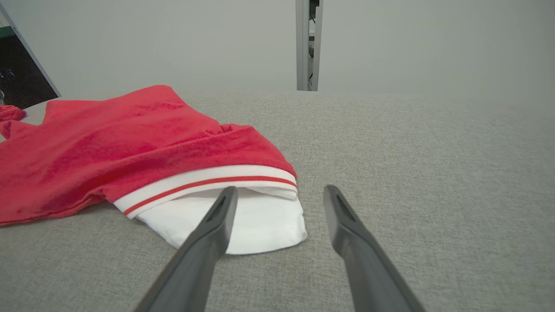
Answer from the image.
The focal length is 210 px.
What distance separates the point at x=420, y=188 from the camera?
Looks like 18.3 cm.
Give the depth of the point at x=363, y=211 relative to the camera.
I'd estimate 16.8 cm.
ok so the point at x=383, y=151 and the point at x=76, y=32, which one is further away from the camera in this shot
The point at x=76, y=32 is deeper.
Is the point at x=473, y=273 nearer than 30 cm to the camera or not?
Yep
How far from the camera would you say the point at x=194, y=277 is?
Its depth is about 6.2 cm.
